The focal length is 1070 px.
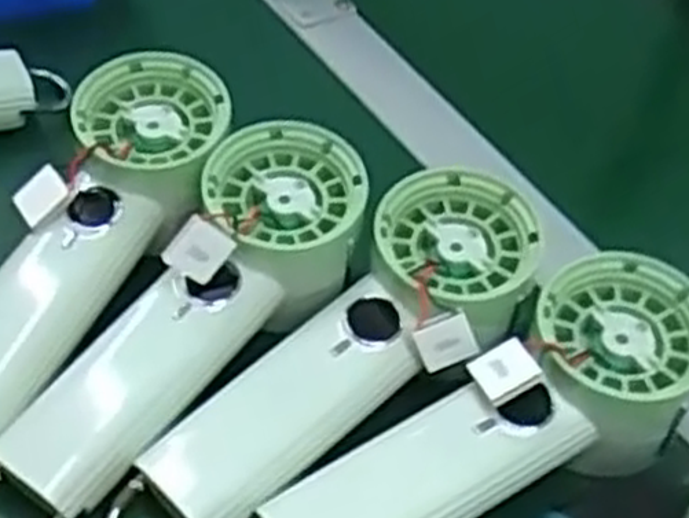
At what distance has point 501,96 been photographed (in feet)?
2.75

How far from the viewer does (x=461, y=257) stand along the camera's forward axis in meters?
0.42

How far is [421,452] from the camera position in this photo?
14.76 inches

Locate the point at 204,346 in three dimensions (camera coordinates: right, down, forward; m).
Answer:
(-0.051, 0.032, 0.387)

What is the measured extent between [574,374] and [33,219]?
20.8 cm

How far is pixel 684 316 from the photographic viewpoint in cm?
39.6

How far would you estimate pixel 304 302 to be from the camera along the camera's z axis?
0.42 meters

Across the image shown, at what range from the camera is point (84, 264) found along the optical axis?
40.6 centimetres

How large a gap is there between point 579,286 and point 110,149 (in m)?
0.19

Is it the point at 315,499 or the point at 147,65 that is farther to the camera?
the point at 147,65

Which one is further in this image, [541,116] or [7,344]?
[541,116]

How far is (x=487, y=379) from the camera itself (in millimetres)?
379

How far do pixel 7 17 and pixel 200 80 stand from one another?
165mm

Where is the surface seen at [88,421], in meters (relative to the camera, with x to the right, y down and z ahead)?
(-0.087, 0.055, 0.362)

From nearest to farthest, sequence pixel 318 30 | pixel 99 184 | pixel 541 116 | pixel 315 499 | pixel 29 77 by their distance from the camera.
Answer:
pixel 315 499 < pixel 99 184 < pixel 29 77 < pixel 318 30 < pixel 541 116

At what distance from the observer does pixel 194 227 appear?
379 mm

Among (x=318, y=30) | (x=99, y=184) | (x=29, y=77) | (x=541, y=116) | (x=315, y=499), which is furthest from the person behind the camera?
(x=541, y=116)

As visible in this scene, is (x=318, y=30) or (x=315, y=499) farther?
(x=318, y=30)

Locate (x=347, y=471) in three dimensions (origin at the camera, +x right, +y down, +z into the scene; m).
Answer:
(0.001, 0.074, 0.374)

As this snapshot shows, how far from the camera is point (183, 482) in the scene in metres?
0.36

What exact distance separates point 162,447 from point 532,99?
1.887 ft

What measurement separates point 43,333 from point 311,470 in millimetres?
109

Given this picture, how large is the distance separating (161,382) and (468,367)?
110 mm
